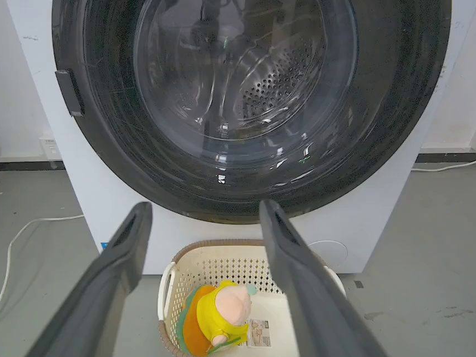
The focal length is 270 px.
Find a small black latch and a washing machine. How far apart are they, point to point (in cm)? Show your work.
Small black latch: pixel (66, 78), depth ≈ 34.6 cm
Washing machine: pixel (228, 103), depth ≈ 44.7 cm
Difference in the image plane ≈ 21.6 cm
Depth difference = 44.7 - 34.6 = 10.1 cm
Total distance = √(difference in the image plane² + depth difference²) = √(21.6² + 10.1²) = 23.8 cm
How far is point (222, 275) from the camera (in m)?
0.609
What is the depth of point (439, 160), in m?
1.038
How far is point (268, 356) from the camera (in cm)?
51.2
